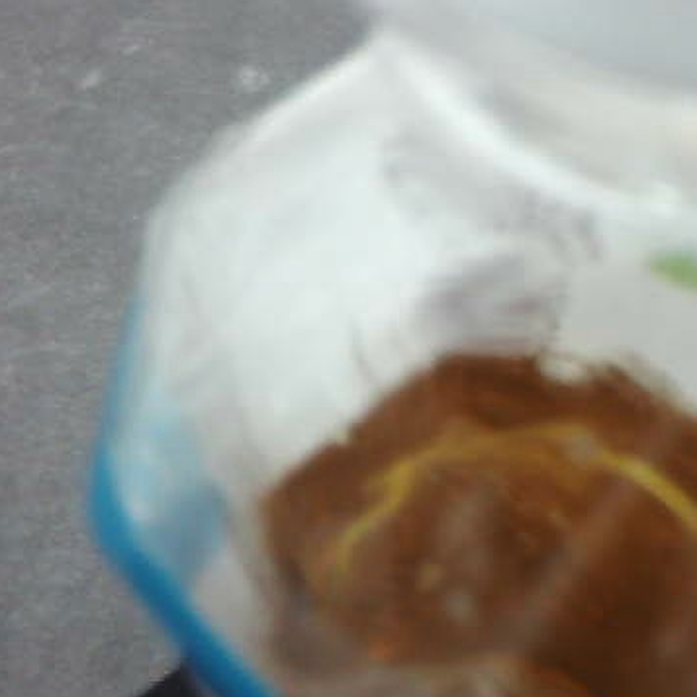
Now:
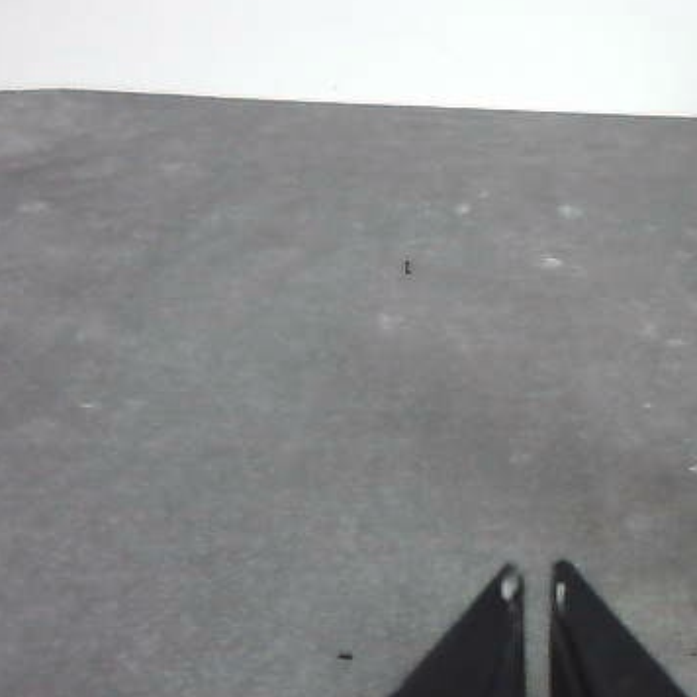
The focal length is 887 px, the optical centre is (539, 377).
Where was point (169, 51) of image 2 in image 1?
out of view
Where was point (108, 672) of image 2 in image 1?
out of view
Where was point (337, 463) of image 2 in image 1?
out of view
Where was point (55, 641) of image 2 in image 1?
out of view
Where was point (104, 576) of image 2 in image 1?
out of view
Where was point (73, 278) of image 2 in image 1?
out of view
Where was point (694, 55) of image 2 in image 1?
out of view
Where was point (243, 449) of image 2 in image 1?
out of view
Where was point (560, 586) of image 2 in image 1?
on the gripper
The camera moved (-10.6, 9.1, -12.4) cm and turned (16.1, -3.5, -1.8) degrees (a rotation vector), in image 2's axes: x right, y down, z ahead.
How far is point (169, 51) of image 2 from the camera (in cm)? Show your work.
Match in image 1: out of view, so can't triangulate
Depth by eye ≈ 66.2 cm
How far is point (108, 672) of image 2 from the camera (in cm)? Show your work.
Match in image 1: out of view, so can't triangulate
Depth by eye ≈ 24.8 cm
